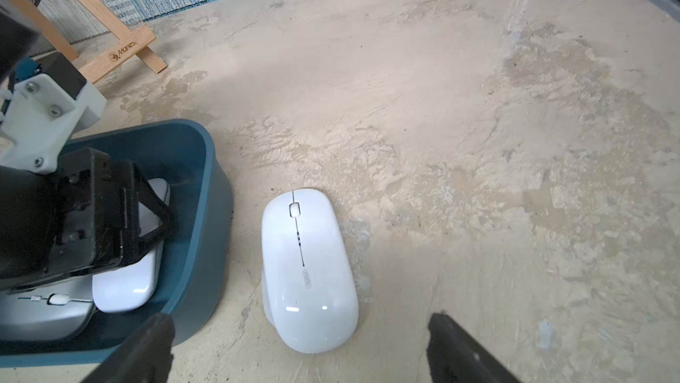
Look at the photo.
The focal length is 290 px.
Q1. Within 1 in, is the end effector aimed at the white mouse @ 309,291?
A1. no

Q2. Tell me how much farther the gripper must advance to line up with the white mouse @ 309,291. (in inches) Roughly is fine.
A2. Approximately 3 in.

